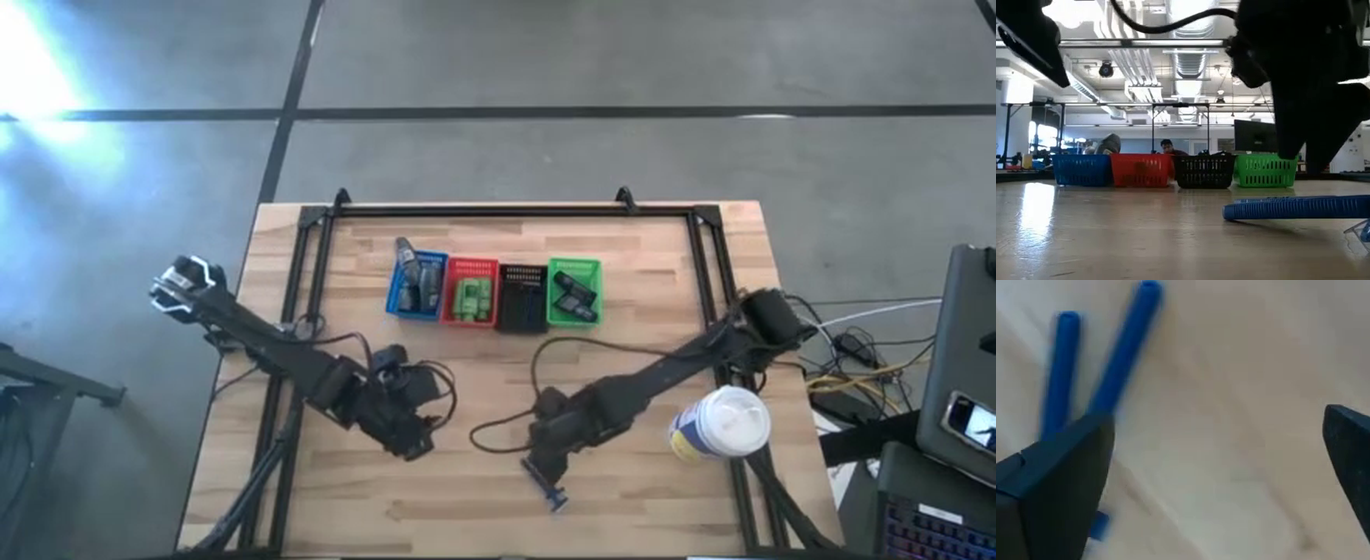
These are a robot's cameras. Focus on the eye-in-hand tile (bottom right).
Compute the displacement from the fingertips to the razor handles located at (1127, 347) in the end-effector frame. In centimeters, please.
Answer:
3.6 centimeters left, 1.5 centimeters up and 3.4 centimeters forward, gripper frame.
